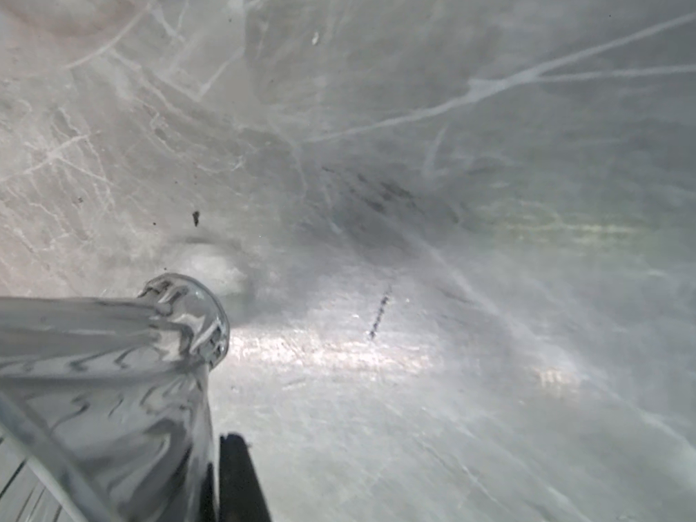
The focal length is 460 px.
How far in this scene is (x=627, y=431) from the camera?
0.151 metres

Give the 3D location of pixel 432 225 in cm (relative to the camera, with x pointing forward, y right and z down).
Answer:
(13.6, 2.1, -1.0)

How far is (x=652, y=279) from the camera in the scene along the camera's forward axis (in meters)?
0.137

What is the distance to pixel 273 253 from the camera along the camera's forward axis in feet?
0.470

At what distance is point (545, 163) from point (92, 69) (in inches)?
5.10

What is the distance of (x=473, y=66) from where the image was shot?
122 millimetres

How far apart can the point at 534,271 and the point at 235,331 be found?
86 mm

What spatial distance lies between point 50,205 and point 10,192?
19 mm

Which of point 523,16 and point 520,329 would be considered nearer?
point 523,16

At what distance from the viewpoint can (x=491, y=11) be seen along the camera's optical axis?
117mm

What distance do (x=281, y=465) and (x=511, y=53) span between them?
5.38 inches

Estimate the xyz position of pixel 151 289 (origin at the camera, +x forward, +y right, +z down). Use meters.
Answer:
(0.150, -0.067, 0.010)

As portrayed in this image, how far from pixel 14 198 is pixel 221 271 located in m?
0.085

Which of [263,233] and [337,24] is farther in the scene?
[263,233]

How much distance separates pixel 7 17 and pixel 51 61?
0.022 metres

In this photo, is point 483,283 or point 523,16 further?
point 483,283

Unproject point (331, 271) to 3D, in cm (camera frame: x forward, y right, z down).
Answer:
(14.4, -0.6, 0.3)

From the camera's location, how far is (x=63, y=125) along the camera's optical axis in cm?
13.5

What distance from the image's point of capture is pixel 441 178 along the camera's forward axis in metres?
0.132

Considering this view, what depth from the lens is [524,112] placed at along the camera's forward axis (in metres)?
0.125

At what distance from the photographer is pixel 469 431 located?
0.156 metres
